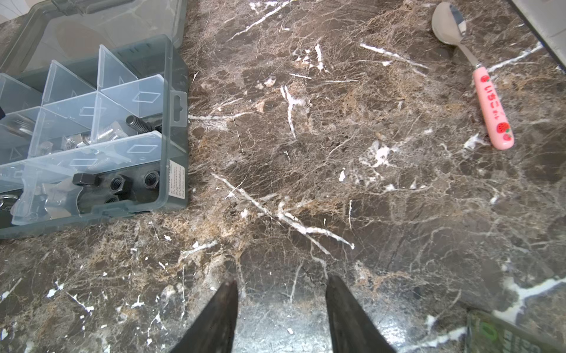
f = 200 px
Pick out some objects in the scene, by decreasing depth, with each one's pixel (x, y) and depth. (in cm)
1. pink handled spoon: [448, 25]; 23.6 cm
2. black hex nut: [151, 179]; 23.3 cm
3. black hex nut: [121, 184]; 23.3 cm
4. black hex nut: [78, 179]; 23.3 cm
5. clear plastic organizer box: [128, 119]; 22.7 cm
6. black bolt: [133, 121]; 22.6 cm

